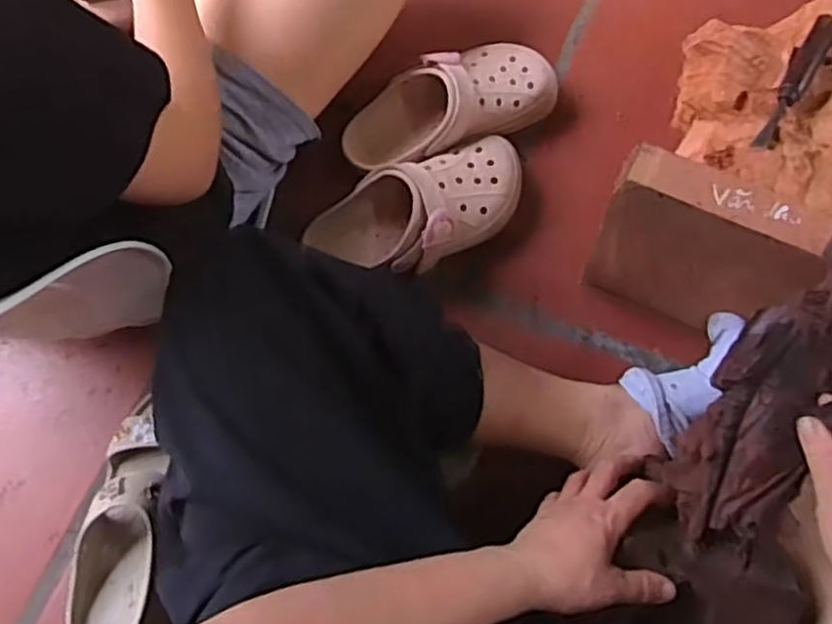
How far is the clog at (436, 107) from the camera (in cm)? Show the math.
Opposite edges: (341, 140), (557, 76)
Physical size ~ 25.0 cm
Size in pixels = sqrt((557 - 341)**2 + (140 - 76)**2) = 225 px
Focal length ~ 750 px
Distance from the camera = focal length * physical size / size in pixels = 750 * 25.0 / 225 = 83.3 cm
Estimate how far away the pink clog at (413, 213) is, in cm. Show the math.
Opposite edges: (302, 242), (522, 174)
Physical size ~ 24.3 cm
Size in pixels = sqrt((522 - 302)**2 + (242 - 174)**2) = 230 px
Distance from the camera = focal length * physical size / size in pixels = 750 * 24.3 / 230 = 79.2 cm
